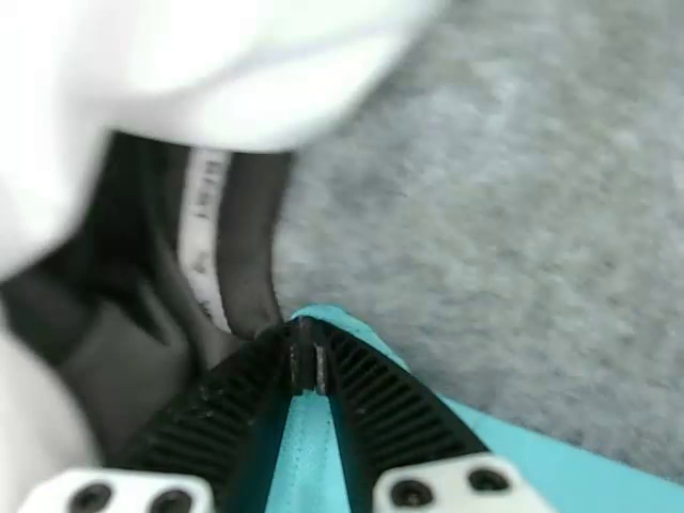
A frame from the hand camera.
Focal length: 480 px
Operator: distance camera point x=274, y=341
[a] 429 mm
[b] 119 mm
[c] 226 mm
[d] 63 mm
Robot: b
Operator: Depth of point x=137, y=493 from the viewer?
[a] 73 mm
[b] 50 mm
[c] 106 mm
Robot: a
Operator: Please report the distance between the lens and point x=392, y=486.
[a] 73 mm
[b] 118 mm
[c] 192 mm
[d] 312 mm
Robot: a
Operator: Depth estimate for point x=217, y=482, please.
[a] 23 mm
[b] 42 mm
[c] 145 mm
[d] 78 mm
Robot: d
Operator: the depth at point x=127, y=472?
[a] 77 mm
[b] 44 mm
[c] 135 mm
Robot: a
